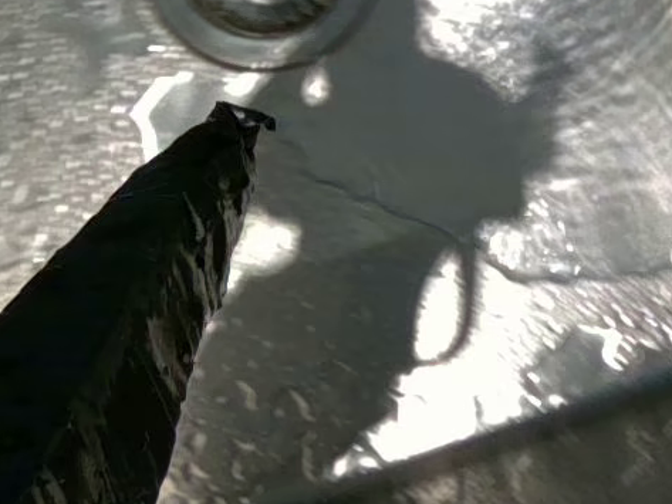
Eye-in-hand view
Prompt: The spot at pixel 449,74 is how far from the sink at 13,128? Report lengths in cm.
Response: ~21.0 cm.

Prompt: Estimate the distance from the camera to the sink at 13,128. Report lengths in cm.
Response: ~47.1 cm.

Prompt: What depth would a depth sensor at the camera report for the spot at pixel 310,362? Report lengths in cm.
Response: ~47.2 cm.

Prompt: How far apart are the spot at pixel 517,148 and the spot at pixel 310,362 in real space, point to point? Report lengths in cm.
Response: ~15.0 cm.

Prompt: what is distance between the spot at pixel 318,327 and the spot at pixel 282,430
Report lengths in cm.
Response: ~5.5 cm.

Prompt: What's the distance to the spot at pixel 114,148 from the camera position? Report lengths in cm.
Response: ~47.0 cm.

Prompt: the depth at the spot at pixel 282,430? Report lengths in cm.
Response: ~47.4 cm.

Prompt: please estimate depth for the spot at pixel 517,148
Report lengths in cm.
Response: ~46.0 cm.

